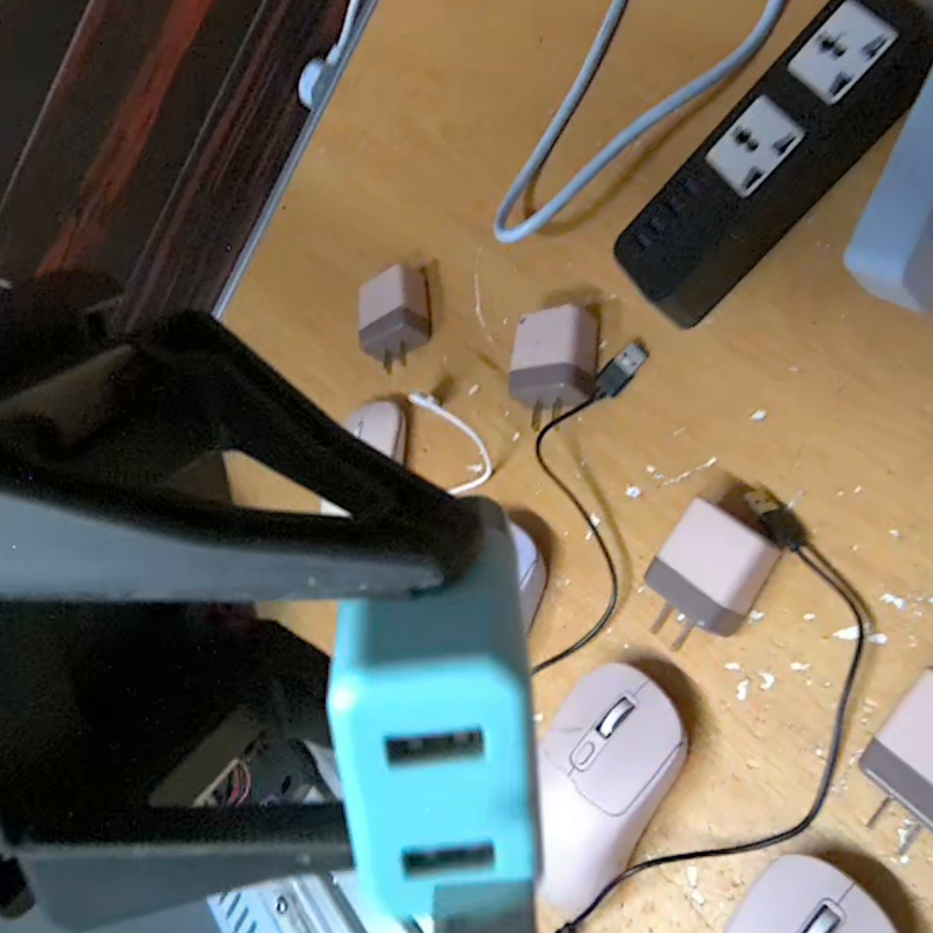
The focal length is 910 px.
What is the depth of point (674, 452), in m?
0.440
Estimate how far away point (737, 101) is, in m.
0.424
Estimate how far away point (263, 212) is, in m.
0.735
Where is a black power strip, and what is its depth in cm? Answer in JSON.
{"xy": [836, 91], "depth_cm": 39.6}
